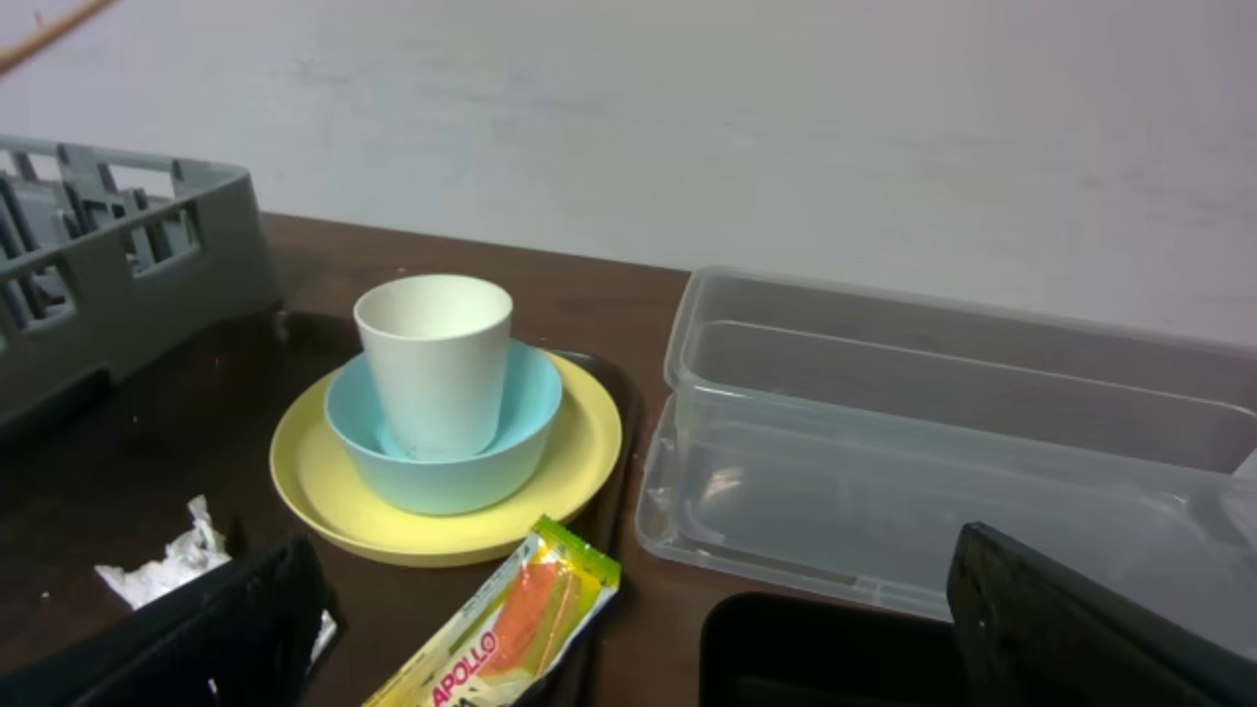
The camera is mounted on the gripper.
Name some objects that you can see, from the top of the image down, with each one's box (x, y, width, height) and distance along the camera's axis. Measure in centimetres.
- gray plastic basket: [0, 136, 279, 292], 35.5 cm
- clear plastic container: [636, 269, 621, 389], 25.8 cm
- white cup: [354, 275, 159, 187], 29.1 cm
- black tray: [0, 312, 640, 393], 32.3 cm
- light blue bowl: [324, 342, 240, 173], 35.3 cm
- yellow plate: [271, 354, 352, 214], 32.7 cm
- crumpled white wrapper: [94, 495, 244, 169], 26.8 cm
- yellow snack wrapper: [365, 517, 256, 190], 25.4 cm
- black tray: [699, 593, 269, 114], 25.3 cm

